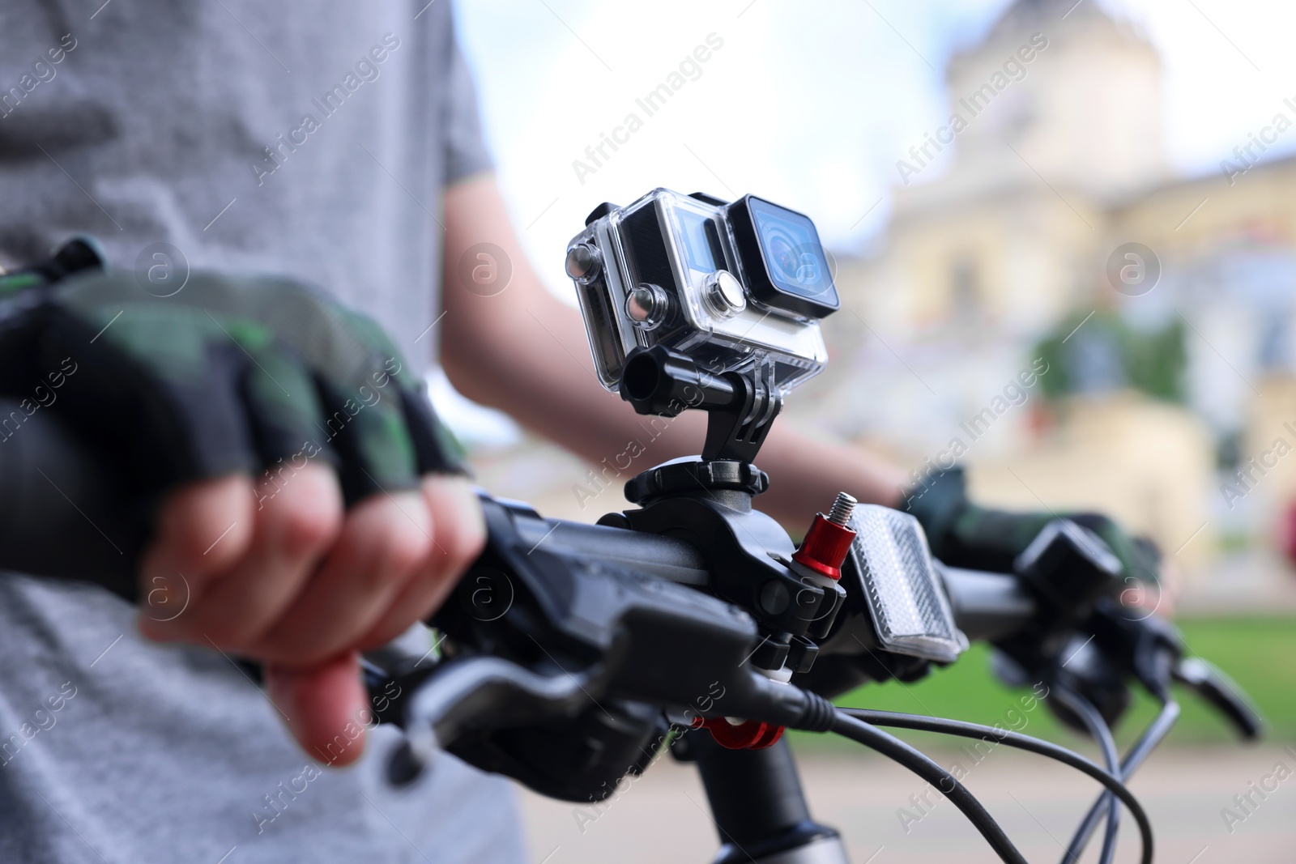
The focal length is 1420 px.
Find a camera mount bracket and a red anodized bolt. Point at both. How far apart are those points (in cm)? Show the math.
Camera mount bracket: pixel (708, 394), depth ≈ 39.8 cm
Red anodized bolt: pixel (829, 539), depth ≈ 39.7 cm
Gap across the image ≈ 5.3 cm
Depth gap = 39.8 - 39.7 = 0.1 cm
Distance = √(gap across the image² + depth gap²) = √(5.3² + 0.1²) = 5.3 cm
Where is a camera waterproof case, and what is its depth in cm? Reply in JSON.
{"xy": [704, 285], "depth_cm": 39.3}
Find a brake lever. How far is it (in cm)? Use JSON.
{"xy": [476, 704], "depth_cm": 31.2}
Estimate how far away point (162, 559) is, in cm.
30.0
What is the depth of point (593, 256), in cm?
40.2
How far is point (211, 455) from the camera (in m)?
0.29
